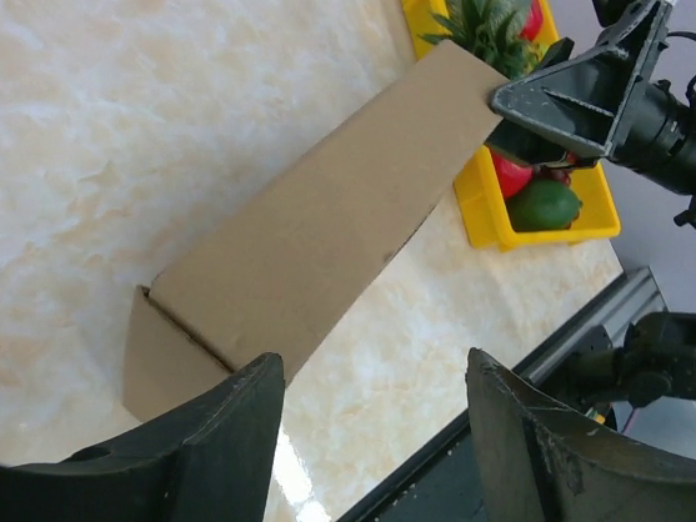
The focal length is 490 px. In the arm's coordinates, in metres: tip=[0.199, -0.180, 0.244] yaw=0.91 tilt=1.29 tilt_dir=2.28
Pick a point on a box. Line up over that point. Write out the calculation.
Box: at (268, 281)
Spot straight below the gripper: (182, 427)
Gap right in the picture ≈ -0.015 m, after correcting for the viewing angle (in raw pixels, the point is right of the landing spot)
Gap up in the picture ≈ 0.043 m
Picture right, in the arm's axes = (cos(yaw), sin(yaw)) = (cos(0.91), sin(0.91)) = (0.614, 0.790)
Picture up, in the arm's axes = (-sin(yaw), cos(yaw)) = (-0.790, 0.614)
Move = gap right · picture right + gap up · picture up = -0.015 · (0.614, 0.790) + 0.043 · (-0.790, 0.614) = (-0.043, 0.015) m
New position = tip + move = (0.199, -0.180) + (-0.043, 0.015) = (0.156, -0.165) m
Distance to move = √((-0.043)² + 0.015²) = 0.046 m
Lined up before moving (within 0.02 m)? 0.046 ≥ 0.02, so no
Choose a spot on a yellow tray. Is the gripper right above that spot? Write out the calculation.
Yellow tray: at (481, 202)
Spot straight below the gripper: (182, 427)
Gap right in the picture ≈ 0.267 m
Gap up in the picture ≈ 0.246 m
Picture right, in the arm's axes = (cos(yaw), sin(yaw)) = (cos(0.91), sin(0.91)) = (0.614, 0.790)
Picture up, in the arm's axes = (-sin(yaw), cos(yaw)) = (-0.790, 0.614)
Move = gap right · picture right + gap up · picture up = 0.267 · (0.614, 0.790) + 0.246 · (-0.790, 0.614) = (-0.030, 0.362) m
New position = tip + move = (0.199, -0.180) + (-0.030, 0.362) = (0.169, 0.182) m
Distance to move = √((-0.030)² + 0.362²) = 0.363 m
Lined up (within 0.02 m)? 0.363 ≥ 0.02, so no
